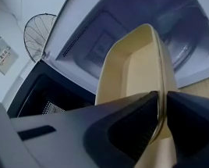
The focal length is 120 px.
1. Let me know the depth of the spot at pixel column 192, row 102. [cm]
approx. 7.5 cm
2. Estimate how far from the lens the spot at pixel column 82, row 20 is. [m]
approx. 0.154 m
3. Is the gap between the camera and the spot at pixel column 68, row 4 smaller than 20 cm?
yep
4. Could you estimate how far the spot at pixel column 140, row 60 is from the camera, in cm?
approx. 20.0 cm
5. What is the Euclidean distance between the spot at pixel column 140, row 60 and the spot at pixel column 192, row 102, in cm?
approx. 13.8 cm
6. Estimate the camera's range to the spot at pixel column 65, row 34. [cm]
approx. 19.2 cm
